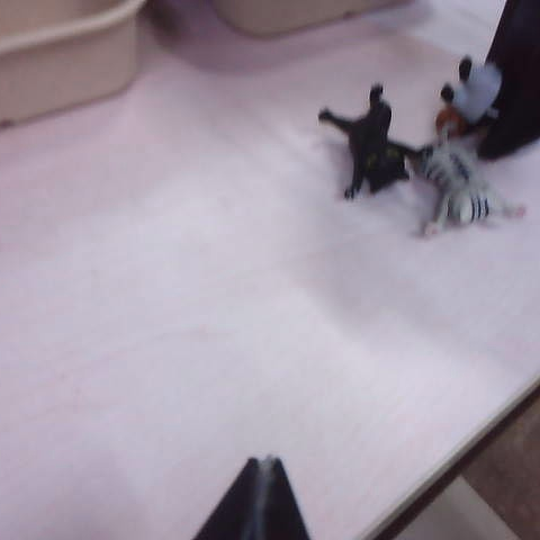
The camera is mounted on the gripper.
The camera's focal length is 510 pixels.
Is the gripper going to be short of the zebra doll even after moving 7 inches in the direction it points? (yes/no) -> No
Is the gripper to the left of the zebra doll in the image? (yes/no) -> Yes
